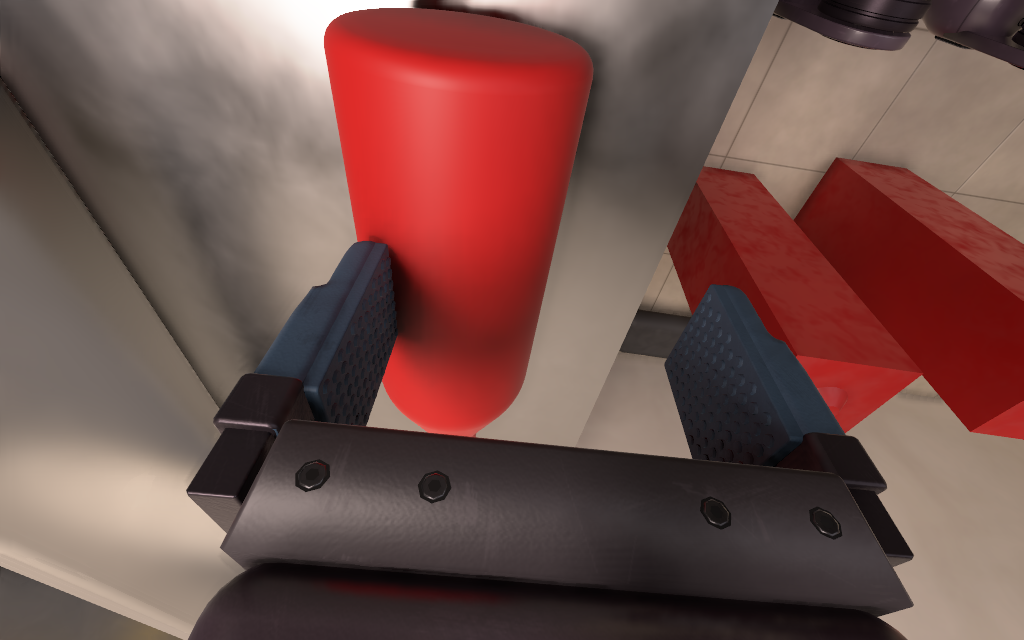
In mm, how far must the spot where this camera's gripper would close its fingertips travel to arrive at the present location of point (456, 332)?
29

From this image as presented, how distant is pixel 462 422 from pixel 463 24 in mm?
139

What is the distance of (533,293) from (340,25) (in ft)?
0.289

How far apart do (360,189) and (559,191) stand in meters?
0.055

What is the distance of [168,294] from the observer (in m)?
0.230

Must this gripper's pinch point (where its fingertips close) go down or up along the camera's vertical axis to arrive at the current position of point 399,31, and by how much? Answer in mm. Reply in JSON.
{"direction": "up", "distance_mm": 63}

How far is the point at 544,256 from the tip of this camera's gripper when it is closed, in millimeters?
18

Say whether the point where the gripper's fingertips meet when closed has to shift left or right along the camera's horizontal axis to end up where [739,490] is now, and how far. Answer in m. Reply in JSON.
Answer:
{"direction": "right", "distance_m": 0.027}

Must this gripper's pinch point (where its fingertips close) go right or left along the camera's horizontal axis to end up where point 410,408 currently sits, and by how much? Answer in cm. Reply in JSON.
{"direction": "left", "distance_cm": 5.2}

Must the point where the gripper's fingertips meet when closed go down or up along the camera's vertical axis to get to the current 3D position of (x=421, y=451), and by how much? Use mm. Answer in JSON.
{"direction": "down", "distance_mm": 24}

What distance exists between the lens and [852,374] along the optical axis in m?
0.572

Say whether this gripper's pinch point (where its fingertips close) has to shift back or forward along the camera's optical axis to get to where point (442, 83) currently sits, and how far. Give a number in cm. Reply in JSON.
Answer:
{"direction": "back", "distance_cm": 4.8}

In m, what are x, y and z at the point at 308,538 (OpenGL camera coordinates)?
(-0.027, -0.029, -0.053)

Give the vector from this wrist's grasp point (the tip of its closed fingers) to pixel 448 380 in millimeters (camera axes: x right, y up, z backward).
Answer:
(-33, -26, -20)

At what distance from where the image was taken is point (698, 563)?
0.186 feet

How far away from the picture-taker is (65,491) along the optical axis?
0.199m

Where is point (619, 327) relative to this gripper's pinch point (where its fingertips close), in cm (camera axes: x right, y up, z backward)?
(4.9, -0.7, -8.9)

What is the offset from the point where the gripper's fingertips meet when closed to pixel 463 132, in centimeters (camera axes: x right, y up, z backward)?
(-2.0, 3.8, 4.2)

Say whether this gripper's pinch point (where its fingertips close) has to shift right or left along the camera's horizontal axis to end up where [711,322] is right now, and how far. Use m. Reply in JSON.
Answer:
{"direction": "right", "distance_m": 0.048}

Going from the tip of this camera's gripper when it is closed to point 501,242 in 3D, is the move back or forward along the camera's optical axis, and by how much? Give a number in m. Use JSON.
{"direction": "back", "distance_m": 0.018}
